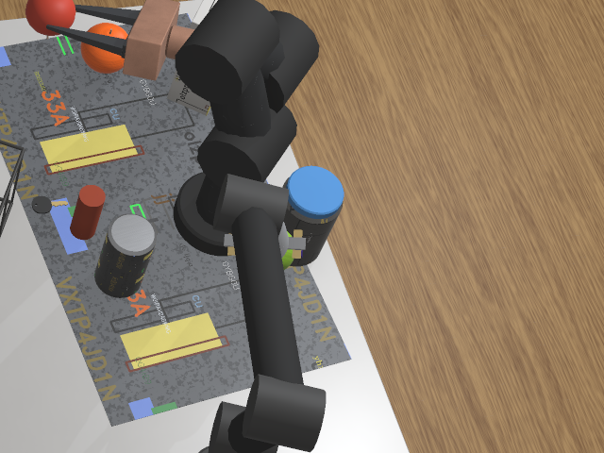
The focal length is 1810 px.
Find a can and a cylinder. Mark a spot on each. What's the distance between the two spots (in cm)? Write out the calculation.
Can: at (125, 256), depth ≈ 240.3 cm
Cylinder: at (87, 211), depth ≈ 247.4 cm
Offset across the image ≈ 8.3 cm
Depth offset = 247.4 - 240.3 = 7.1 cm
Distance = √(offset across the image² + depth offset²) = √(8.3² + 7.1²) = 10.9 cm
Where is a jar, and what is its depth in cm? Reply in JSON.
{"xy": [312, 208], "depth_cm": 248.7}
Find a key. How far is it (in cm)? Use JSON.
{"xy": [45, 205], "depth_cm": 254.4}
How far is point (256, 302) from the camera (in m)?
2.084
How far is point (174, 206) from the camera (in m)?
2.594
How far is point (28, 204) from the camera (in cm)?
254.2
